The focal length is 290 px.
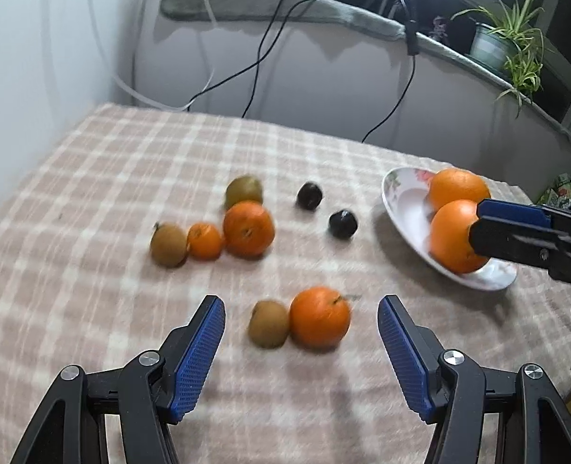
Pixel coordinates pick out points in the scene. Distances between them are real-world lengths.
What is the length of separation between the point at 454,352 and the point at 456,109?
63.0 centimetres

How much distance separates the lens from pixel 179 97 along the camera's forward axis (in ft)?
1.612

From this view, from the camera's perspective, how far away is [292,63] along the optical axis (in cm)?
46.2

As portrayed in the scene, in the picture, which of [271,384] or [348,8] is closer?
[271,384]

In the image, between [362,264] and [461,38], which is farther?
[461,38]

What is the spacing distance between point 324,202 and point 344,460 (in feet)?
0.740

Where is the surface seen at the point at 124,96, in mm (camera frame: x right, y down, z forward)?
(-305, -250, 442)

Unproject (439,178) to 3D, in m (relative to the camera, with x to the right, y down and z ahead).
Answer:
(0.162, -0.057, 0.274)

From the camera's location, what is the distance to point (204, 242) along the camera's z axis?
0.641ft

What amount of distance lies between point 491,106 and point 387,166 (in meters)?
0.411

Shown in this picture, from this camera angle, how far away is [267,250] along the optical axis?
22.6 cm

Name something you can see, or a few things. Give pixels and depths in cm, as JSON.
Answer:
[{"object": "tangerine", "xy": [321, 316], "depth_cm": 15.9}, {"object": "potted plant", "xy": [503, 42], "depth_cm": 42.5}, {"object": "white floral plate", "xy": [402, 204], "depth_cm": 28.9}, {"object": "pink checked cloth", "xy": [117, 193], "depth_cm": 22.9}, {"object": "grey ledge", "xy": [270, 4], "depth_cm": 37.4}, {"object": "brown kiwi", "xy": [268, 323], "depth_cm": 16.0}]

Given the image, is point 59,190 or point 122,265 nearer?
point 122,265

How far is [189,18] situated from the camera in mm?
378

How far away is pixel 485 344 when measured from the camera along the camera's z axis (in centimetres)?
19.5

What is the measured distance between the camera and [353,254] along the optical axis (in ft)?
0.802

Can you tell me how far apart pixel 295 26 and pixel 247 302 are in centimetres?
45.8

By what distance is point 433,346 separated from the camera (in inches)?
3.17
